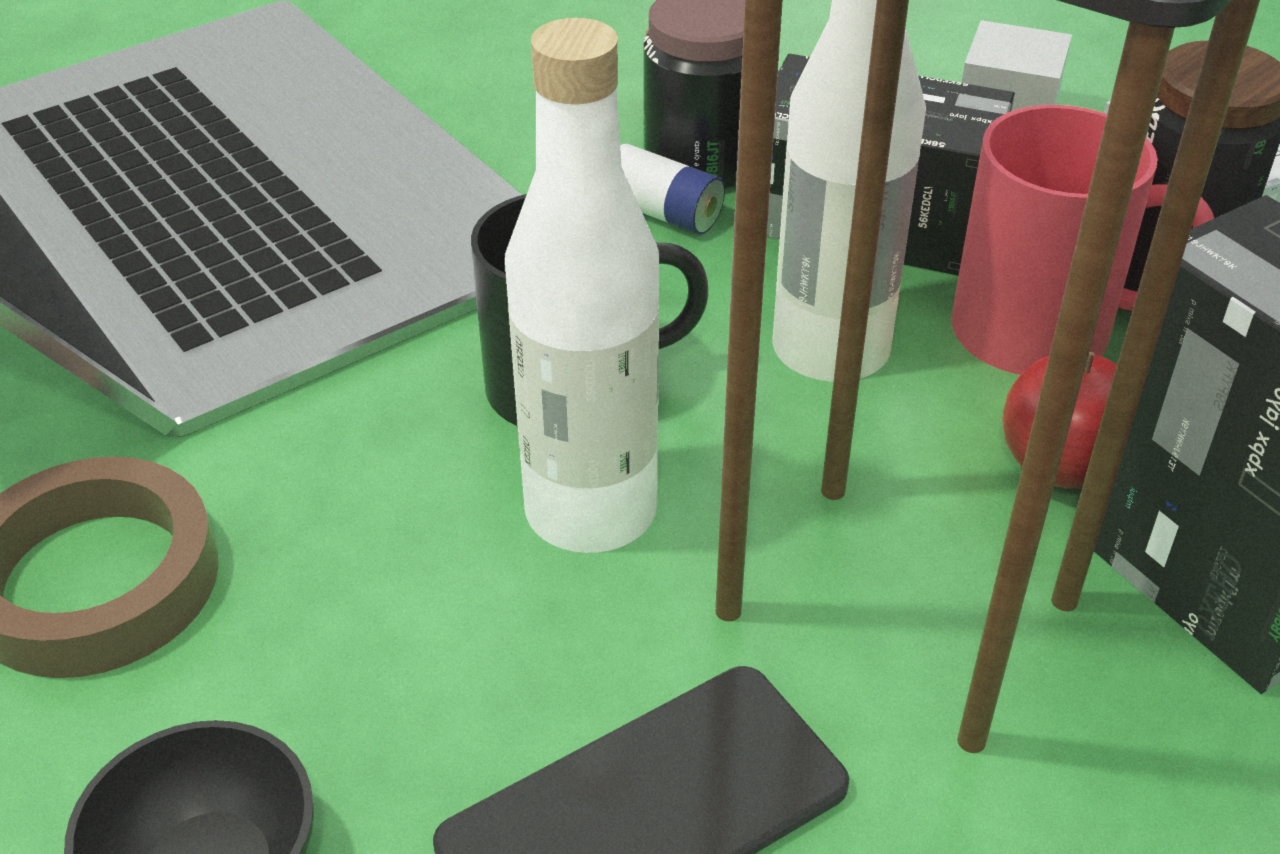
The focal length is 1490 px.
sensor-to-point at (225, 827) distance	54.9 centimetres
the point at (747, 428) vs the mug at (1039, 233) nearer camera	the point at (747, 428)
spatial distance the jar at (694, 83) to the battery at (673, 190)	5.8 centimetres
